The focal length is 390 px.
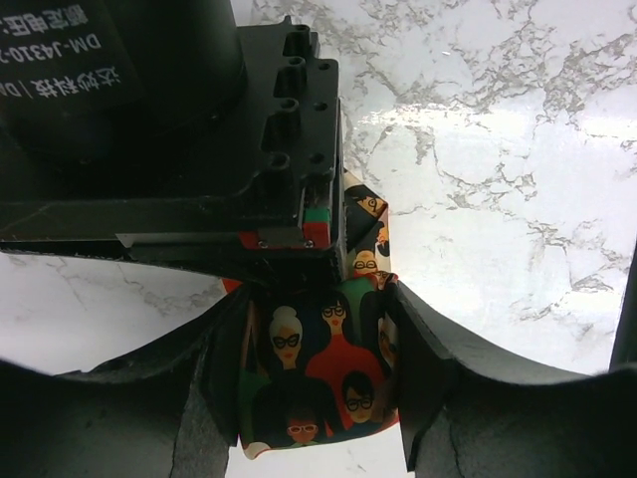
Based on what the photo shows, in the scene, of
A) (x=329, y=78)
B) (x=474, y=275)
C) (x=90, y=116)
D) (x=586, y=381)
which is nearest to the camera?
(x=586, y=381)

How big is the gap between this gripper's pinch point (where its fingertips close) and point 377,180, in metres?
0.056

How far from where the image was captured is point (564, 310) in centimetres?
19.2

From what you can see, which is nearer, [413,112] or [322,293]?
[322,293]

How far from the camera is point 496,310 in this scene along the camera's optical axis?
0.189 metres

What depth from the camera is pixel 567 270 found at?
18.8 cm

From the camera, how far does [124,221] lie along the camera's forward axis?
0.080m

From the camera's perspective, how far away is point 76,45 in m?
0.064

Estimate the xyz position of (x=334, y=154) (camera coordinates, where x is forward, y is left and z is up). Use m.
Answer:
(0.089, -0.002, 0.019)

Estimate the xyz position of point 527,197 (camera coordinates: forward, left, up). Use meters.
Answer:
(0.179, -0.093, 0.020)

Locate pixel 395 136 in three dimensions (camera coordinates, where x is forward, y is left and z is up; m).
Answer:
(0.169, -0.031, 0.045)

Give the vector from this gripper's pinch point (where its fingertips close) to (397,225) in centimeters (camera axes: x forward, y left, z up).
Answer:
(2.7, -3.5, 2.5)

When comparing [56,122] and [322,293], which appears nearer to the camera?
[56,122]

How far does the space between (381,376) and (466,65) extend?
0.436ft

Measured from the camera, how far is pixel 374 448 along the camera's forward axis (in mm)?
198

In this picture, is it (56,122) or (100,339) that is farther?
(100,339)

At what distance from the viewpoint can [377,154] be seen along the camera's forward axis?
170 mm

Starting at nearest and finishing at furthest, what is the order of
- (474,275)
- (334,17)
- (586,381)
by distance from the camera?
1. (586,381)
2. (334,17)
3. (474,275)

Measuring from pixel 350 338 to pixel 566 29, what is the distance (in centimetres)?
16.2

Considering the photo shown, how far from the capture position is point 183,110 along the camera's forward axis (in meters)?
0.080

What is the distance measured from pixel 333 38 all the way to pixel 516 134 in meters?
0.090

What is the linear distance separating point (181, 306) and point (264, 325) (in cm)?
7.0

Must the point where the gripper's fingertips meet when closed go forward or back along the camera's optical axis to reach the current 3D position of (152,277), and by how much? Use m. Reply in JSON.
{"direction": "forward", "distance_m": 0.023}

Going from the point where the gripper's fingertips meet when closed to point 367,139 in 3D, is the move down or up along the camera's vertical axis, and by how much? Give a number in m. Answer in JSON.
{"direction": "up", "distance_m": 0.062}

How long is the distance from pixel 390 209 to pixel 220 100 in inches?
4.12

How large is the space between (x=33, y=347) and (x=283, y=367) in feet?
0.430

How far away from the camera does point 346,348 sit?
118 mm
